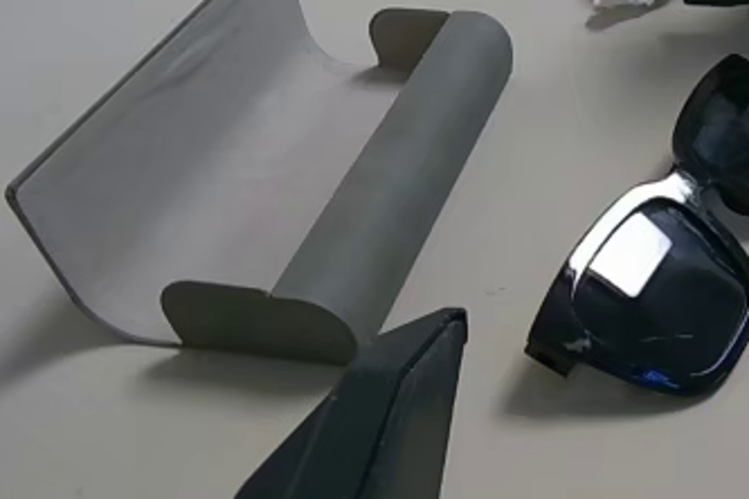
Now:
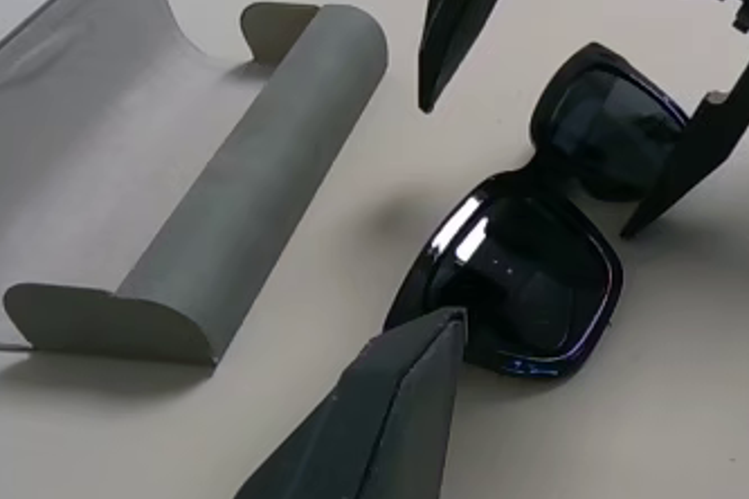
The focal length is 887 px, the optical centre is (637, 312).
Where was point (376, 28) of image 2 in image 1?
[504, 34]
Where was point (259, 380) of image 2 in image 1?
hidden
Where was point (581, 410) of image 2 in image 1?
[725, 425]
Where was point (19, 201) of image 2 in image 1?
[165, 199]
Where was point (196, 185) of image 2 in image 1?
[341, 188]
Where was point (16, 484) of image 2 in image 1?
[171, 478]
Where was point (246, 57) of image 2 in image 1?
[371, 62]
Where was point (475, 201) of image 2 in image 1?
[616, 211]
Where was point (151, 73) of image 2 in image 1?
[284, 76]
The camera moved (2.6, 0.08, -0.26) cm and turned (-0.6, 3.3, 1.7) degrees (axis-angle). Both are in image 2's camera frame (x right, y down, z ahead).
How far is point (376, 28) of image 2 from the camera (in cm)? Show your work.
In image 1: (504, 34)
Lens distortion: small
Without the rotation = (504, 34) rotated by (0.6, -3.3, -1.7) degrees = (442, 26)
Parallax in x = 442 − 376 = 66 px
Pixels from centre = 442 − 637 = -195 px
Depth = (focal length × move right − pixels from centre × move ahead) ÷ parallax = (887 × 2.6 − (-195) × (-0.26)) ÷ 66 = (2306.2 − 50.7) ÷ 66 = 2255.5 ÷ 66 = 34.2 cm
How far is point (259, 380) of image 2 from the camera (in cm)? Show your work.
In image 1: hidden, so can't triangulate
Depth ≈ 24.8 cm
